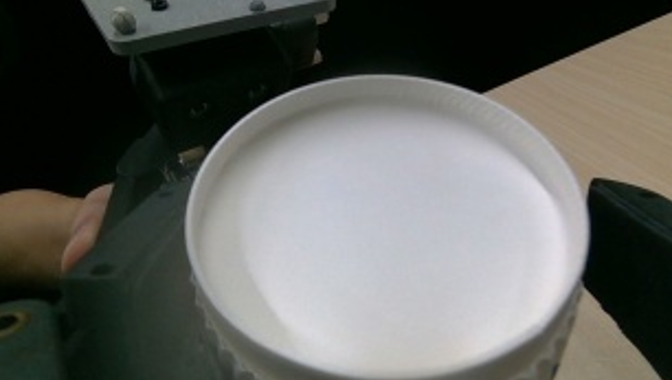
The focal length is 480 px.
Which is closer to where the photo was taken from, the point at (657, 258) or the point at (236, 110)? Answer in a sentence. The point at (657, 258) is closer to the camera.
Report the depth value at the point at (462, 211). Tell me briefly. 7.5 centimetres, roughly.
Checking: how far is the point at (666, 18) from the point at (471, 192)? Tell me briefly. approx 58.0 centimetres
How much farther from the camera is the point at (666, 18) than the point at (490, 222)? Answer in a sentence. It's 43.0 centimetres deeper.
Estimate how far from the lens the point at (231, 284) is. Answer in a sentence. The depth is 7.1 centimetres.
Not the pixel distance, the real one: how far is the point at (462, 211) from the point at (490, 222)? Tell me briefly. Looks like 0.5 centimetres.
I need the actual distance from the point at (231, 284) to the point at (657, 258), not the on-screen one. Tell me briefly. Estimated: 6.6 centimetres.
